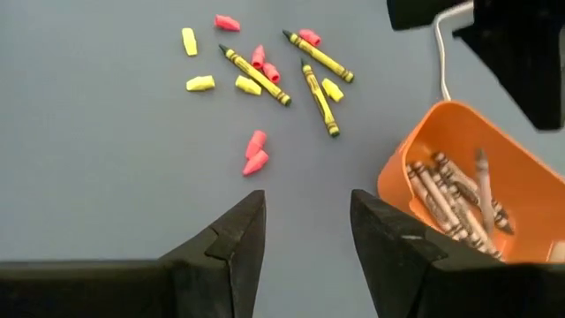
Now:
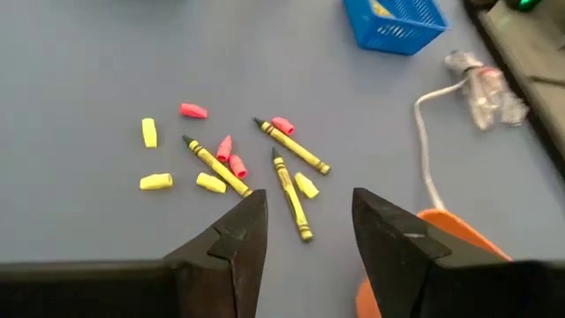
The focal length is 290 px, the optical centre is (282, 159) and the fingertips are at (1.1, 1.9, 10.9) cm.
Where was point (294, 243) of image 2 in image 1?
[323, 137]
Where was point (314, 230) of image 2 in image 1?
[341, 127]
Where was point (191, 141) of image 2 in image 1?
[227, 50]
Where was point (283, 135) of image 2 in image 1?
[311, 46]
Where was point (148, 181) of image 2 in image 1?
[193, 83]
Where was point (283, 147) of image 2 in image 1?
[311, 57]
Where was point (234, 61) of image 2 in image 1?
out of view
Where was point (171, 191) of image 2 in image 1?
[214, 92]
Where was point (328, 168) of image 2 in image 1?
[352, 76]
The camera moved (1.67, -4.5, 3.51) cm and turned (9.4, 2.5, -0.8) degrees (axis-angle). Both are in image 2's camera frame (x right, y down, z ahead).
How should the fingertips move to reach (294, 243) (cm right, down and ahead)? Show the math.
Match in image 1: (323, 137)
Lens distortion: small
Without the rotation = (323, 137) rotated by (-9.4, -2.5, 0.8) degrees = (310, 185)
Parallax in y = 185 - 243 = -58 px
Pixels from centre = 185 - 159 = 26 px
Depth = (focal length × move down - pixels from centre × move ahead) / parallax = (290 × (-4.5) - 26 × 3.51) / (-58) = (-1305 - 91.26) / (-58) = -1396.26 / (-58) = 24.1 cm
Right of the camera = (x - centre x) × depth / focal length = (294 - 282) × 24.1 / 290 = 1.0 cm
Down from the camera = (y - centre y) × depth / focal length = (243 - 159) × 24.1 / 290 = 7.0 cm
Offset = (right, down, depth) - fingertips = (1.0, 7.0, 24.1) - (1.1, 1.9, 10.9) = (-0.1, 5.1, 13.2) cm
Between the fingers? no
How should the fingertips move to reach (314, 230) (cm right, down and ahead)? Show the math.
Match in image 1: (341, 127)
Lens distortion: small
Without the rotation = (341, 127) rotated by (-9.4, -2.5, 0.8) degrees = (328, 176)
Parallax in y = 176 - 230 = -54 px
Pixels from centre = 176 - 159 = 17 px
Depth = (focal length × move down - pixels from centre × move ahead) / parallax = (290 × (-4.5) - 17 × 3.51) / (-54) = (-1305 - 59.67) / (-54) = -1364.67 / (-54) = 25.3 cm
Right of the camera = (x - centre x) × depth / focal length = (314 - 282) × 25.3 / 290 = 2.8 cm
Down from the camera = (y - centre y) × depth / focal length = (230 - 159) × 25.3 / 290 = 6.2 cm
Offset = (right, down, depth) - fingertips = (2.8, 6.2, 25.3) - (1.1, 1.9, 10.9) = (1.7, 4.3, 14.4) cm
Between the fingers? no
